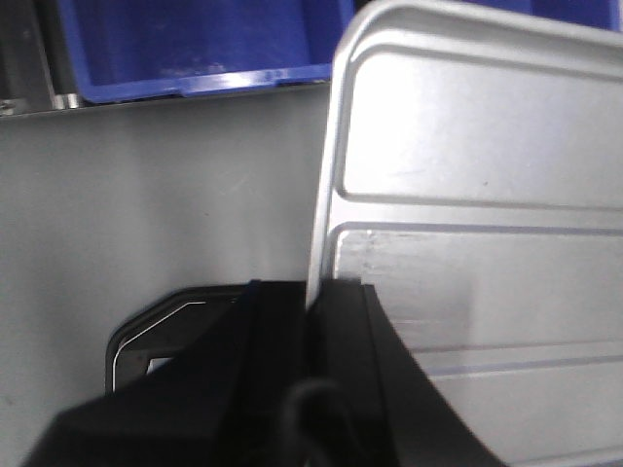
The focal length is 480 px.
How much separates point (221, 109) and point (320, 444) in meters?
0.930

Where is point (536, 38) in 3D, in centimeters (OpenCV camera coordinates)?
(6.5, -4.8, 13.2)

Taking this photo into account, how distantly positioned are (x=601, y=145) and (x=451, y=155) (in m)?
0.055

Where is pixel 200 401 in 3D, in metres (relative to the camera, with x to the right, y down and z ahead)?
(-0.014, 0.027, 0.068)

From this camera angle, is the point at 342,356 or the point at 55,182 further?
the point at 55,182

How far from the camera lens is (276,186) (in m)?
0.979

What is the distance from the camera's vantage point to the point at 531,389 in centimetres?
17.1

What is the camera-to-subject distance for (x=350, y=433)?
7.4 centimetres

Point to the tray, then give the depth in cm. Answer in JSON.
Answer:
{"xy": [487, 194], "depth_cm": 13.7}

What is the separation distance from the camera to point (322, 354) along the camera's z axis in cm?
9.1

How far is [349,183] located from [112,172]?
0.911 meters

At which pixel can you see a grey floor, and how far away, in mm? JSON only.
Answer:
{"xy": [165, 194], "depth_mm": 959}

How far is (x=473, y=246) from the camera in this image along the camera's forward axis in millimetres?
144

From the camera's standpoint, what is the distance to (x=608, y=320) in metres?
0.176

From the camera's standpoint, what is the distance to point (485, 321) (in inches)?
6.11

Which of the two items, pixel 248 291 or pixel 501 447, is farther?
pixel 501 447

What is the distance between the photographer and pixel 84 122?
95.1 cm

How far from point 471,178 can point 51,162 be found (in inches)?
38.15
